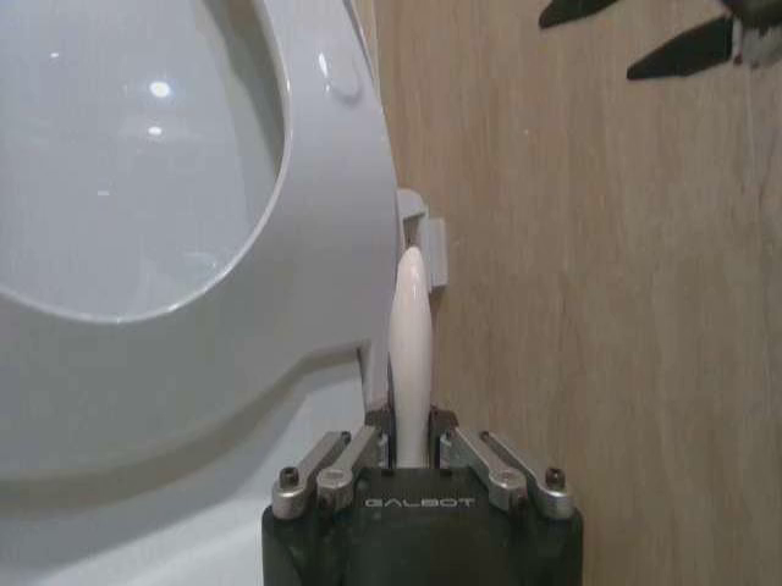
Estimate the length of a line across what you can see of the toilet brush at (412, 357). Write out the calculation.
Actual size ≈ 2.0 cm
Edges: (390, 357), (431, 357)
Size in the image = 431 - 390 = 41 px
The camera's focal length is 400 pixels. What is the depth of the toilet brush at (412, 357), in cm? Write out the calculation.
Depth = focal length * actual size / size in the image = 400 * 2.0 / 41 = 19.5 cm
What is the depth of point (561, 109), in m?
0.495
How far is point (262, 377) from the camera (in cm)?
26.3
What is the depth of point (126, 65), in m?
0.277
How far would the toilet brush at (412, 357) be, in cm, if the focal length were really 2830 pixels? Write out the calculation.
Depth = focal length * actual size / size in the image = 2830 * 2.0 / 41 = 138.0 cm
